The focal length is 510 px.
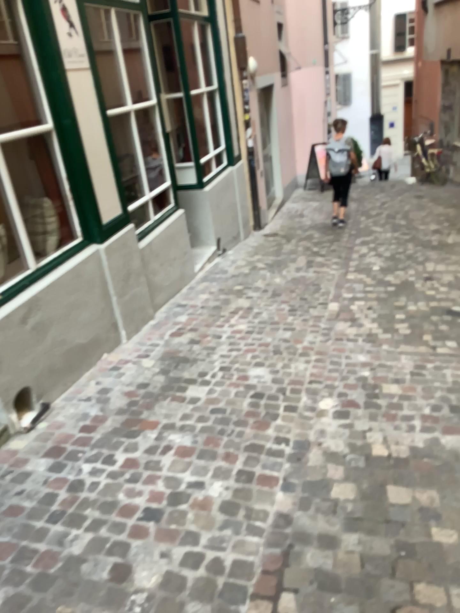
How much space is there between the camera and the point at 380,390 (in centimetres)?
289

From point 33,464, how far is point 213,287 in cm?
279

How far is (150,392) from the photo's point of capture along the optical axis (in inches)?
120

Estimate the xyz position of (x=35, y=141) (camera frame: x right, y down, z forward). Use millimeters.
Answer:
(-1116, -917, 2926)

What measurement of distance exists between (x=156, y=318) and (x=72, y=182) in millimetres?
1381

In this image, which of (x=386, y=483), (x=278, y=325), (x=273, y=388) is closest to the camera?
(x=386, y=483)

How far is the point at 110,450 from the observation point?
2506mm

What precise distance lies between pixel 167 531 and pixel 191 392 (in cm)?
110

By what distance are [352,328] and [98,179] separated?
2.11m

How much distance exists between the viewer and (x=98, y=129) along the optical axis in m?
3.42

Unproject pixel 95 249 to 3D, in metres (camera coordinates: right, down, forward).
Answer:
(-0.90, -0.34, 3.43)

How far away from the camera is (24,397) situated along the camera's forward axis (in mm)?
2721

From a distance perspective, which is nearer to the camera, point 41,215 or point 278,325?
point 41,215

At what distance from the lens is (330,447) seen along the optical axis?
2422 millimetres

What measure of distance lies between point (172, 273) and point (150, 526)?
3.03m

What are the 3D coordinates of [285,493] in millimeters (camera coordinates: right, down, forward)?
(239, 822, 2148)

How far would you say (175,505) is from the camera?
2.12 m

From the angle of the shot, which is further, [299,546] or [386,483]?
[386,483]

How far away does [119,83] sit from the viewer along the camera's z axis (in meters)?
4.07

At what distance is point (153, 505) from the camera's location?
6.96 feet

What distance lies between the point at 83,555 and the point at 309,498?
36.0 inches

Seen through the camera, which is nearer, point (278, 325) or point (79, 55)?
point (79, 55)

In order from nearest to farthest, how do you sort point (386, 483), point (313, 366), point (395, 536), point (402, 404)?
1. point (395, 536)
2. point (386, 483)
3. point (402, 404)
4. point (313, 366)
